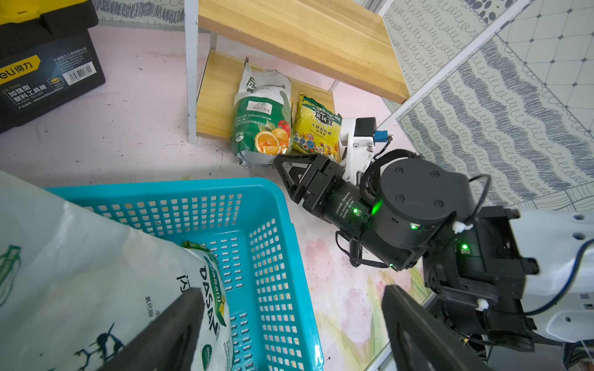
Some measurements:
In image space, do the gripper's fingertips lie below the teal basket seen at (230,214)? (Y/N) Y.
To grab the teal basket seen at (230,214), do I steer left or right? left
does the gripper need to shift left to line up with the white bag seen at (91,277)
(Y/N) Y.
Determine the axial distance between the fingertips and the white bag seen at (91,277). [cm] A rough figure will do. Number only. 2
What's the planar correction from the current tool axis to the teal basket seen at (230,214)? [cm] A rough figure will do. left by 9 / down by 9
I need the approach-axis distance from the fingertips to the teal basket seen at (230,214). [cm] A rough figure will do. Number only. 18
